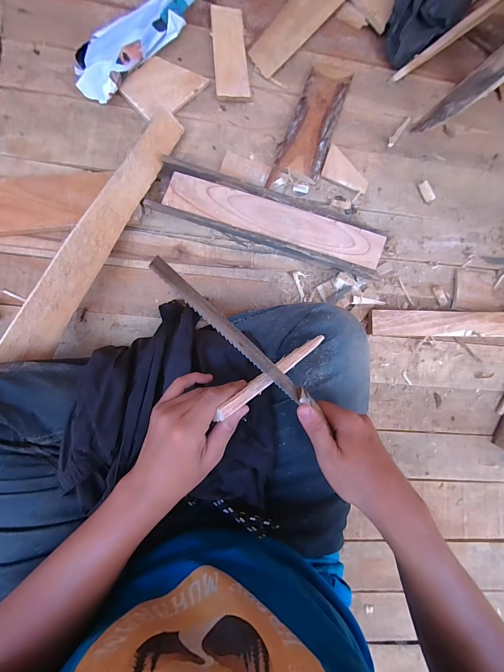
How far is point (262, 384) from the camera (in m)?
0.31
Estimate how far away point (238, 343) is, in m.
0.27
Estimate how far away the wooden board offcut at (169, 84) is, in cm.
53.8
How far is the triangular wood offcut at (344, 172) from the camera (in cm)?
58.7
